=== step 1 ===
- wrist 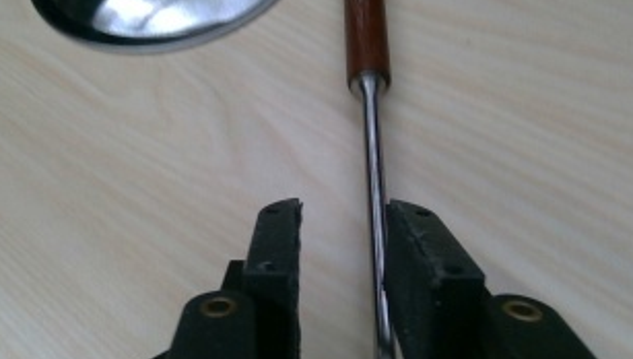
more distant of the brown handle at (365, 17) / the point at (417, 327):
brown handle at (365, 17)
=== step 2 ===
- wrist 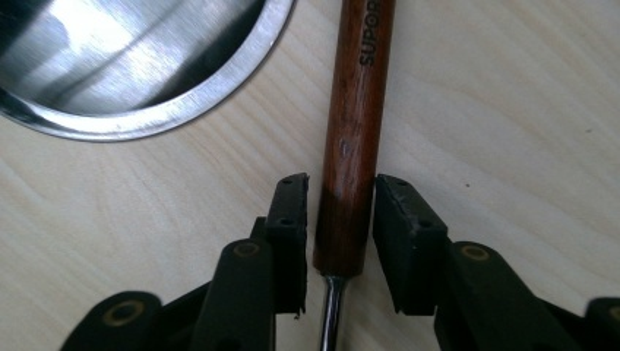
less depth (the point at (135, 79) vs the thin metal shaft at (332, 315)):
thin metal shaft at (332, 315)
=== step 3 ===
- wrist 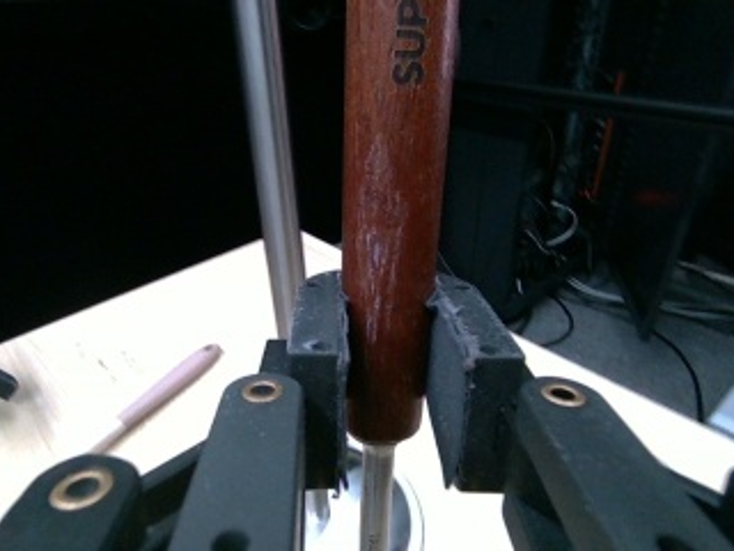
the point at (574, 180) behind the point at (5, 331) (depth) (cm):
70.2
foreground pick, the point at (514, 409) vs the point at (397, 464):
point at (514, 409)
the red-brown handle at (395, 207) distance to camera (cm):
8.5
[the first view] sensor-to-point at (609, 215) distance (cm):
16.4
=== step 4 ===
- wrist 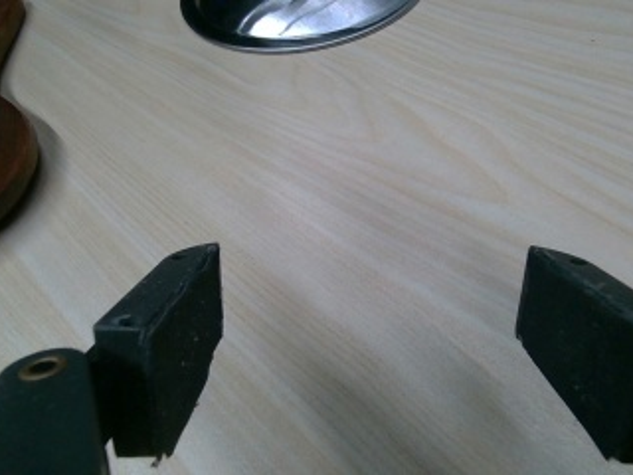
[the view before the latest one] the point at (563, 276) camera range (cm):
180.0
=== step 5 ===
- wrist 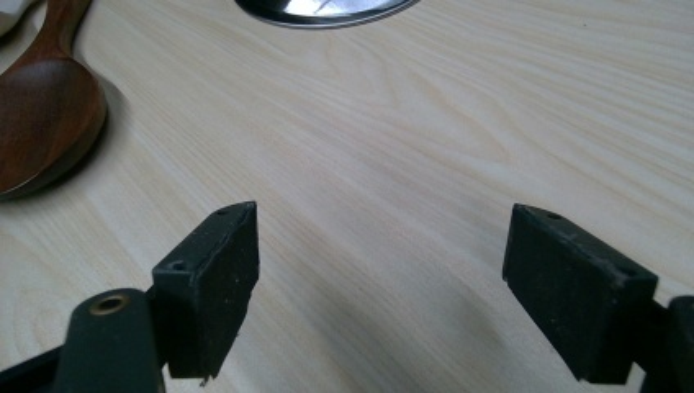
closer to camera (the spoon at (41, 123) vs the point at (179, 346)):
point at (179, 346)
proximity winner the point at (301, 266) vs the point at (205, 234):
point at (205, 234)
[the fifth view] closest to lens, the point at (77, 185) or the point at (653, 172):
point at (653, 172)
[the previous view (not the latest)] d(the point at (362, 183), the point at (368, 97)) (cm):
4.9
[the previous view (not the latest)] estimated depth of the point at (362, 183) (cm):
16.5
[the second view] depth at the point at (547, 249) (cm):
12.0
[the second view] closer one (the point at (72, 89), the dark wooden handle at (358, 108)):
dark wooden handle at (358, 108)
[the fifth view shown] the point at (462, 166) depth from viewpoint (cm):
14.9
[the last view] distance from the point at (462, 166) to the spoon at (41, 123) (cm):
20.2
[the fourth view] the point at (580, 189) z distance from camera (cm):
15.1
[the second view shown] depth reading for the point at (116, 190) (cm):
12.2
